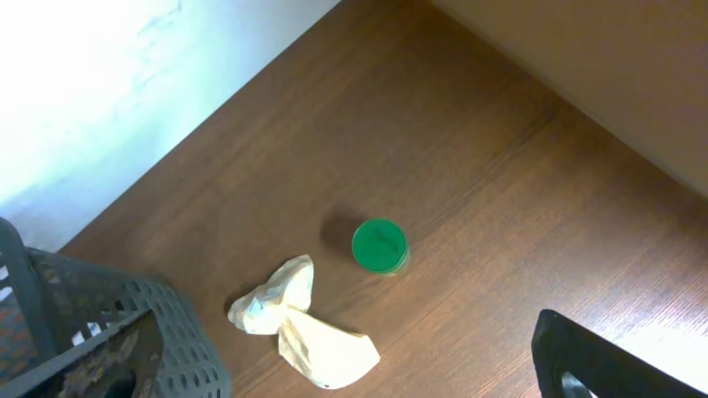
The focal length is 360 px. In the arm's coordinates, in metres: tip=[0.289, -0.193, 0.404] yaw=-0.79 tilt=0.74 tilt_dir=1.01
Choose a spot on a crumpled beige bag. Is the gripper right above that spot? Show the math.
Crumpled beige bag: at (299, 325)
Going straight down, the gripper lands at: (414, 310)
Error right in the image ≈ -0.140 m
Error up in the image ≈ -0.019 m
Image right, in the arm's axes = (cos(yaw), sin(yaw)) = (cos(-0.79), sin(-0.79)) = (0.704, -0.710)
Image up, in the arm's axes = (-sin(yaw), cos(yaw)) = (0.710, 0.704)
Move = error right × image right + error up × image up = -0.140 × (0.704, -0.710) + (-0.019) × (0.710, 0.704) = (-0.112, 0.086) m
New position = tip + move = (0.289, -0.193) + (-0.112, 0.086) = (0.177, -0.107) m
Length of the move = √((-0.112)² + 0.086²) = 0.141 m
Lined up (within 0.02 m)? 0.141 ≥ 0.02, so no
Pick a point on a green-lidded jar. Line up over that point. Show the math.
Green-lidded jar: at (379, 243)
Going straight down, the gripper lands at: (414, 310)
Error right in the image ≈ -0.034 m
Error up in the image ≈ 0.078 m
Image right, in the arm's axes = (cos(yaw), sin(yaw)) = (cos(-0.79), sin(-0.79)) = (0.704, -0.710)
Image up, in the arm's axes = (-sin(yaw), cos(yaw)) = (0.710, 0.704)
Move = error right × image right + error up × image up = -0.034 × (0.704, -0.710) + 0.078 × (0.710, 0.704) = (0.031, 0.079) m
New position = tip + move = (0.289, -0.193) + (0.031, 0.079) = (0.320, -0.114) m
Length of the move = √(0.031² + 0.079²) = 0.085 m
Lined up already (within 0.02 m)? 0.085 ≥ 0.02, so no
